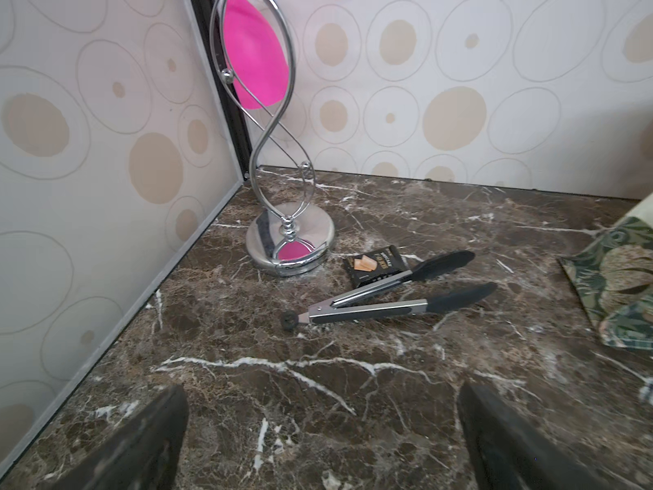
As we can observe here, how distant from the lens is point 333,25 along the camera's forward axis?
17.96 inches

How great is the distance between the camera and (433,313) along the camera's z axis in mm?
342

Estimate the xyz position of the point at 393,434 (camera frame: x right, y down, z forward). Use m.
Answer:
(0.062, 0.166, 0.258)

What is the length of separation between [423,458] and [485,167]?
1.588ft

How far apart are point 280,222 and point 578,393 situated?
403mm

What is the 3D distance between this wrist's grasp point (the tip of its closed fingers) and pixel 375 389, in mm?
216

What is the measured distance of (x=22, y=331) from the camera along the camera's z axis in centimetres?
29.5

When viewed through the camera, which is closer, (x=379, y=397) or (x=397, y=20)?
(x=379, y=397)

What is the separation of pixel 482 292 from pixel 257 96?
0.37m

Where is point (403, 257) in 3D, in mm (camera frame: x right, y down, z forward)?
(113, 17, 409)

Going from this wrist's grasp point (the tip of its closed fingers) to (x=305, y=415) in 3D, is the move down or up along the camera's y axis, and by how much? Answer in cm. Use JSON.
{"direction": "down", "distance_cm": 10.8}

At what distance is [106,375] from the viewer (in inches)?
12.28

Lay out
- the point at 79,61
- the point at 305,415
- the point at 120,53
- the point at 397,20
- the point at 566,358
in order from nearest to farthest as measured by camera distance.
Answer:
the point at 305,415 → the point at 566,358 → the point at 79,61 → the point at 120,53 → the point at 397,20

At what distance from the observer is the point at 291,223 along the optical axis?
0.42 meters

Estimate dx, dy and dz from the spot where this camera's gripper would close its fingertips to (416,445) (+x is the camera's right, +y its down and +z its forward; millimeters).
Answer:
(83, 121, 156)

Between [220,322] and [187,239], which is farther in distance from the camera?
[187,239]

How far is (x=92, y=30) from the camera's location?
12.82 inches

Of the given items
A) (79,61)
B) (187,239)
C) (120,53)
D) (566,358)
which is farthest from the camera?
(187,239)

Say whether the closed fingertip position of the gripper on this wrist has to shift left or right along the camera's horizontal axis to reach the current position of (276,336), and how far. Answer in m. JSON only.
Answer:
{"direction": "left", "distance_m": 0.060}

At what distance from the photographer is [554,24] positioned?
0.39 meters

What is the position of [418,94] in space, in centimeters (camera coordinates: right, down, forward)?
(16.3, -24.9, 48.9)

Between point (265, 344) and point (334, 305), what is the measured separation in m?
0.09

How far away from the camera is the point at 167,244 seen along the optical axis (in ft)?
1.55

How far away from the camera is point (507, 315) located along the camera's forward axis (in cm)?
33.4

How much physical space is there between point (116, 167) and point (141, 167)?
4.0 centimetres

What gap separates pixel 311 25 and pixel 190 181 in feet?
1.09

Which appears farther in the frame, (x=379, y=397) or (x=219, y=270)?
(x=219, y=270)
